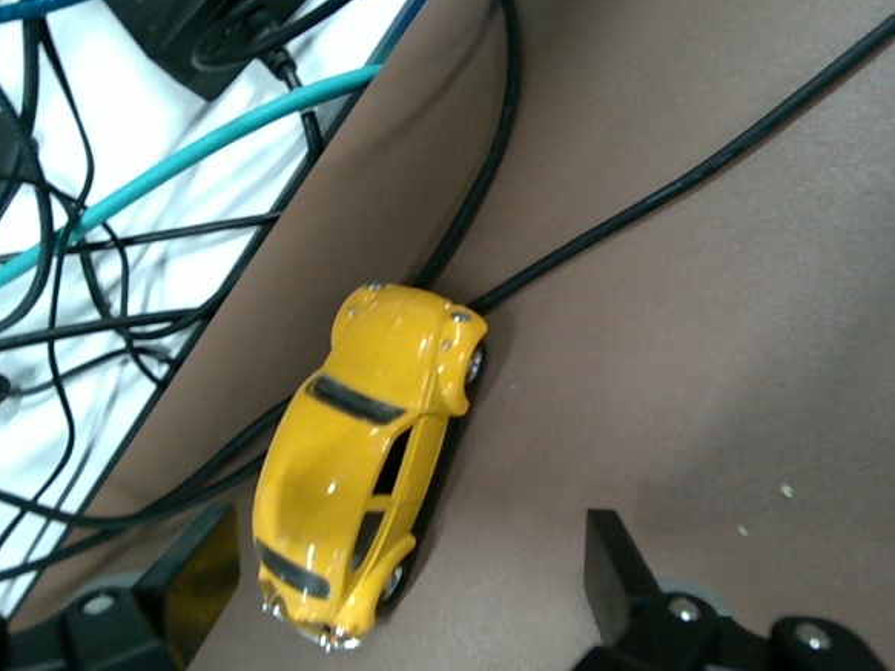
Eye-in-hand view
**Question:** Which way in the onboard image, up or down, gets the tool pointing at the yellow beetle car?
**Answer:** up

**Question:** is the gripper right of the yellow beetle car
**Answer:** yes

